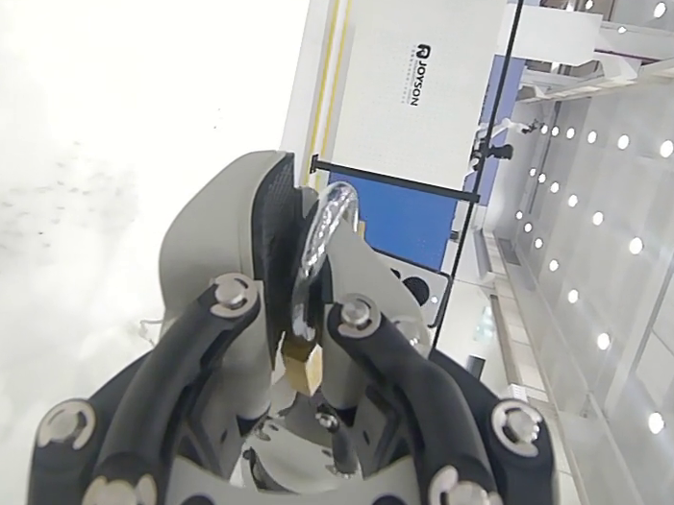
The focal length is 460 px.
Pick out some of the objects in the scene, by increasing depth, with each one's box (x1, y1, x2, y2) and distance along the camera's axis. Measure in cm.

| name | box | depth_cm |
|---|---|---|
| blue partition panel | [330, 173, 459, 271] | 324.7 |
| white partition panel | [497, 5, 601, 65] | 467.9 |

